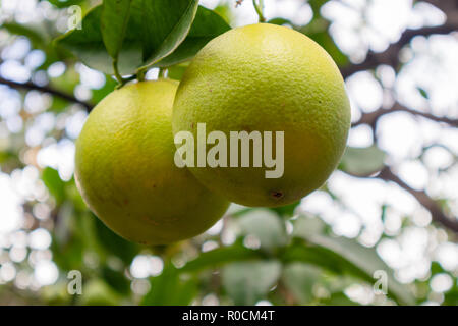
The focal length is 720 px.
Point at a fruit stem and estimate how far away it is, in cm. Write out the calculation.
Position in the image: (119, 75)
Edges: (113, 59), (125, 84)
Apparent span = √((125 - 113)² + (84 - 59)²) = 28 px
True span ≈ 1.3 cm
Depth = focal length × true span / apparent span = 720 × 1.3 / 28 = 33.4 cm
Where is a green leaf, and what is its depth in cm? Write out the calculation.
Position in the image: (343, 257)
Edges: (293, 233), (414, 299)
Apparent span = √((414 - 293)² + (299 - 233)²) = 138 px
True span ≈ 9.7 cm
Depth = focal length × true span / apparent span = 720 × 9.7 / 138 = 50.6 cm
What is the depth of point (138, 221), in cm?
33.6
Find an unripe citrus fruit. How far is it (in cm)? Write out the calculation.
Position in the image: (266, 103)
Edges: (223, 34), (312, 188)
Apparent span = √((312 - 223)² + (188 - 34)²) = 178 px
True span ≈ 7.5 cm
Depth = focal length × true span / apparent span = 720 × 7.5 / 178 = 30.3 cm
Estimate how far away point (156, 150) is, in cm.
32.5
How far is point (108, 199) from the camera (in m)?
0.330
